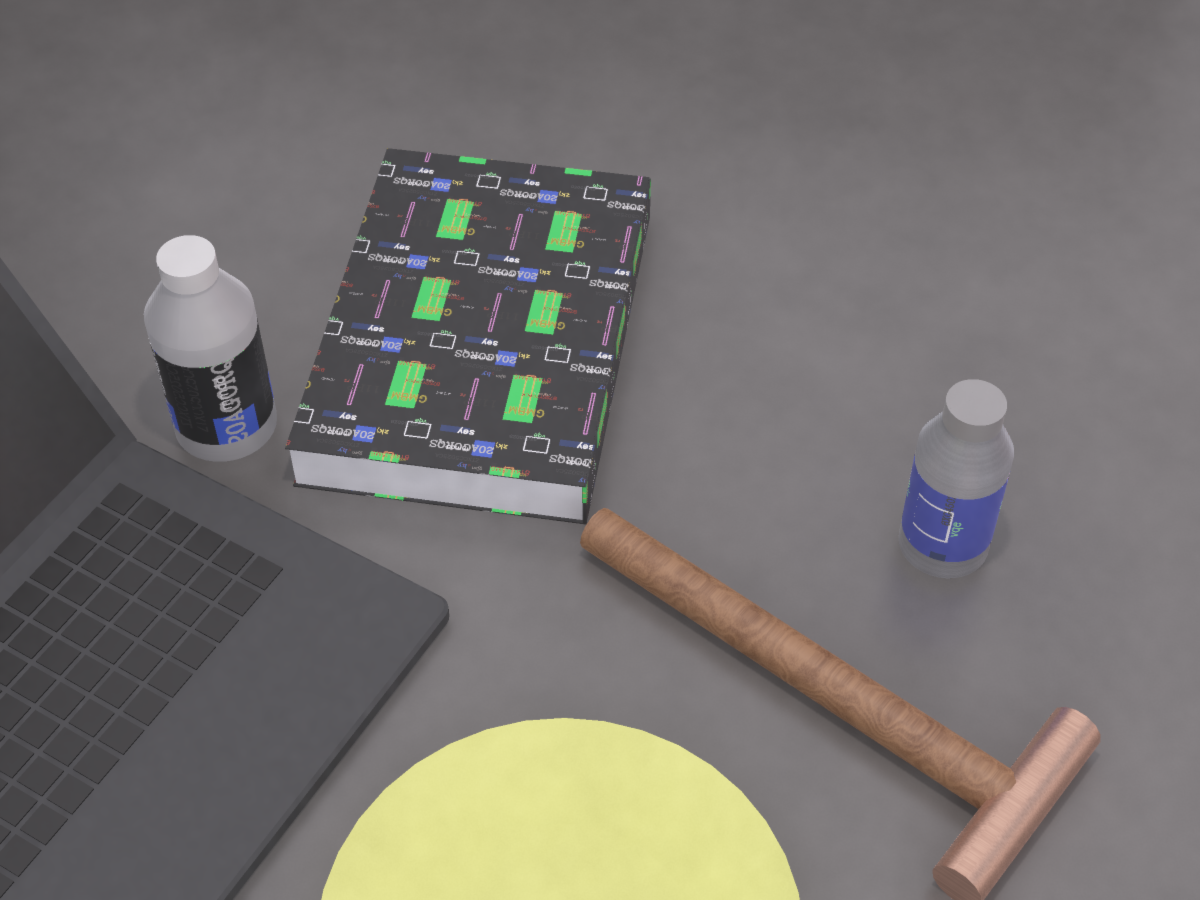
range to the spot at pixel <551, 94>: 1.263 meters.
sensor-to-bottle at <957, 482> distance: 0.956 meters.
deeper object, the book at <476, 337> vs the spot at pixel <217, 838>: The book at <476, 337>.
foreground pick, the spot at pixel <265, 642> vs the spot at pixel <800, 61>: The spot at pixel <265, 642>.
